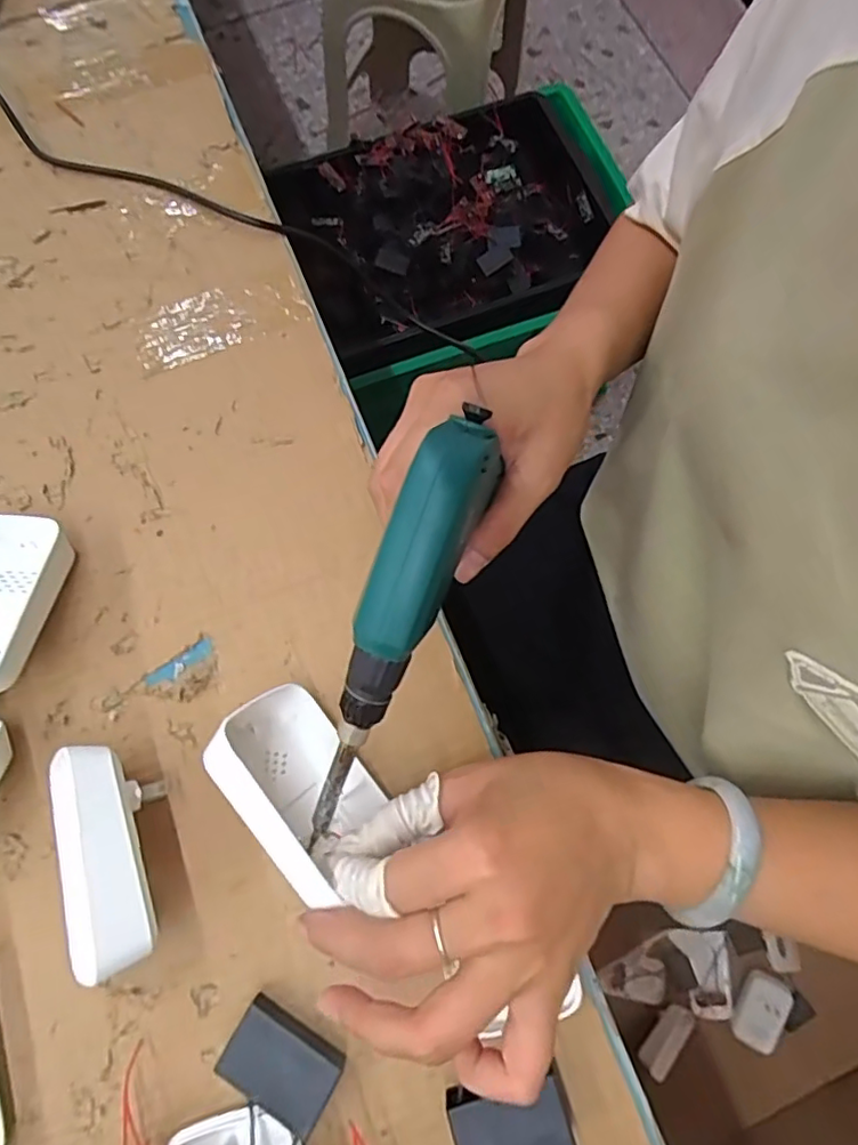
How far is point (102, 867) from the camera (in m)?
0.273
